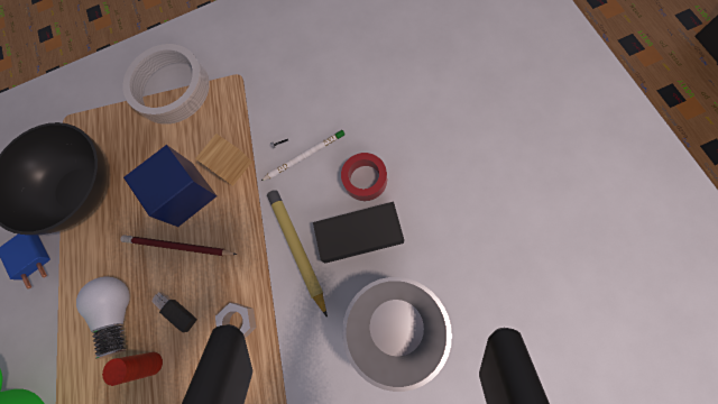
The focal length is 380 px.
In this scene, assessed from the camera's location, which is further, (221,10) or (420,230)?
(221,10)

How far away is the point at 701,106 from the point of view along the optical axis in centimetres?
132.1

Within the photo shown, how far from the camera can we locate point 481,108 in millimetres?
419

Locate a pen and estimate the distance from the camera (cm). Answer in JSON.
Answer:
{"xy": [304, 155], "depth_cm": 41.8}

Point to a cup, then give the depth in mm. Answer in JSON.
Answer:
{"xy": [396, 333], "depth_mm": 361}

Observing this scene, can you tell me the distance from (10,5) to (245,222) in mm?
2236

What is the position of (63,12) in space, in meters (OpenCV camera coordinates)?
(-1.339, -0.856, 1.732)

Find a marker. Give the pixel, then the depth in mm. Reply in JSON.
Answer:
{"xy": [297, 249], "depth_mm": 384}

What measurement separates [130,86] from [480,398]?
49.6 centimetres

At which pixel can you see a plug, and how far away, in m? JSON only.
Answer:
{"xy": [174, 312], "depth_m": 0.377}

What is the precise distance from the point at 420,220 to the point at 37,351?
0.418 meters

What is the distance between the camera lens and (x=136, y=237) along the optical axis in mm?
410

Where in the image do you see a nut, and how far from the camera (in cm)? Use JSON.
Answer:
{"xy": [245, 314], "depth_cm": 36.5}

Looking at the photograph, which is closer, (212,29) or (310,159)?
(310,159)

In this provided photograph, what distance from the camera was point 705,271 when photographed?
1.158ft

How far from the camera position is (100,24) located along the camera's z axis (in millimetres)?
1692

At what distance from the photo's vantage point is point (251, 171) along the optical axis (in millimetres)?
424

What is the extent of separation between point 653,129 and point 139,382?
1.888ft

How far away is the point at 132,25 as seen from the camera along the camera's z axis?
1.672 meters

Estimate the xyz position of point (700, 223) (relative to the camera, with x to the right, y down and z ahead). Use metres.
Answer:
(0.325, 0.021, 0.364)

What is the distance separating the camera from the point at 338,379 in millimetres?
359

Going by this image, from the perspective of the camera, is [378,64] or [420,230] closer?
[420,230]

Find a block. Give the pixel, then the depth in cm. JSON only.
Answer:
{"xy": [358, 232], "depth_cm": 37.2}
